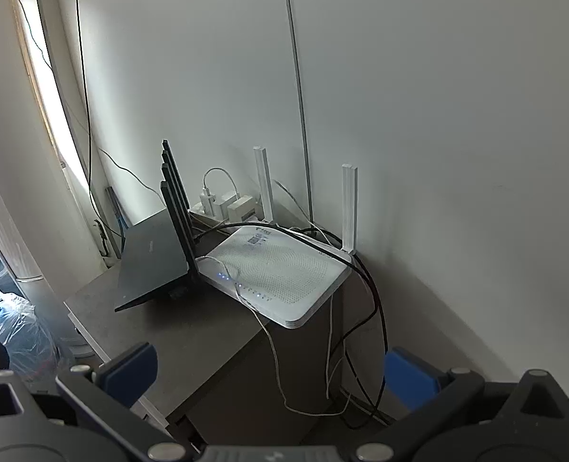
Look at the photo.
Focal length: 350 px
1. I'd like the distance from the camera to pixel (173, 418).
409 millimetres
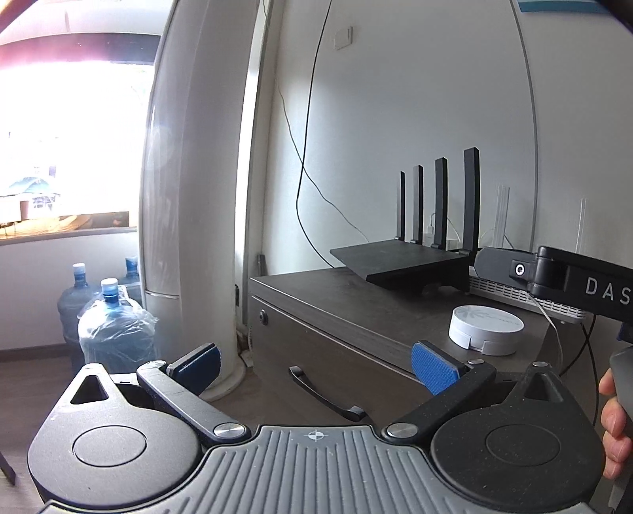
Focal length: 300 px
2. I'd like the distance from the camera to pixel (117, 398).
66 millimetres
